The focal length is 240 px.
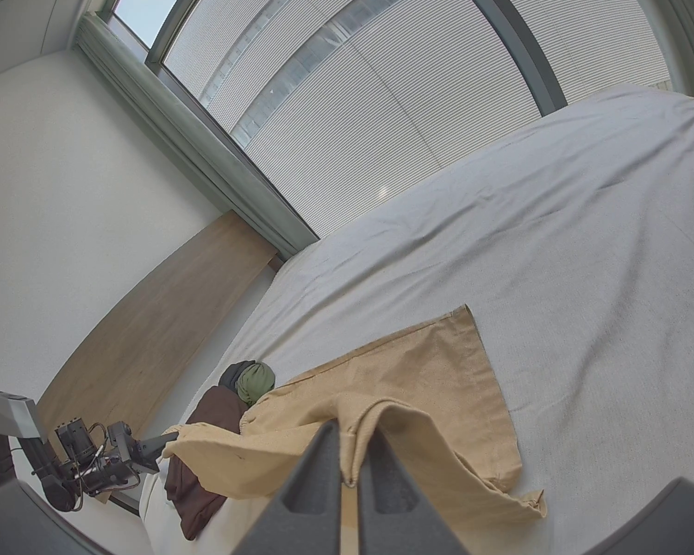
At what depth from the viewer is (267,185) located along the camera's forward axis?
1.295 m

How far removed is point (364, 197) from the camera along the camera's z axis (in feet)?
4.083

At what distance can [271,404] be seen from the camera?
415 mm

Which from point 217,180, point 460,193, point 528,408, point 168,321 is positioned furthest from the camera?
point 217,180

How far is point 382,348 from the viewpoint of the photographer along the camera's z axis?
359 mm

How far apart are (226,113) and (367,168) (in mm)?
887

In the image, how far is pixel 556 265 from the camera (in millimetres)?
259

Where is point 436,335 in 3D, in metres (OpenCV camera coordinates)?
(0.123, 0.079, 0.312)

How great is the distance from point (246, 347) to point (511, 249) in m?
0.833

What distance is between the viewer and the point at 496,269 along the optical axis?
1.100ft

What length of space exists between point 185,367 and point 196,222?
80.4 centimetres

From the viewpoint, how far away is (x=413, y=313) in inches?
15.39

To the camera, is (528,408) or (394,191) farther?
(394,191)

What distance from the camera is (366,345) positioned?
0.396 meters

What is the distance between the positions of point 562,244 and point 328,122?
112.6cm

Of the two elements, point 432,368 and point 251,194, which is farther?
point 251,194

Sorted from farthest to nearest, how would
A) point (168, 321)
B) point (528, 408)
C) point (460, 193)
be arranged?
point (168, 321) > point (460, 193) > point (528, 408)

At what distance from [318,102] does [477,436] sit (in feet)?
4.327

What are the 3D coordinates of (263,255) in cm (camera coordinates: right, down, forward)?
(-49.7, -13.6, 139.7)

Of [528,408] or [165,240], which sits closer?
[528,408]

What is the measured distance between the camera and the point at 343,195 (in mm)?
1264

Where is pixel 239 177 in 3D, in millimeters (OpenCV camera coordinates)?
(-578, -541, 1189)

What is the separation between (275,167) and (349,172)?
1.396 ft
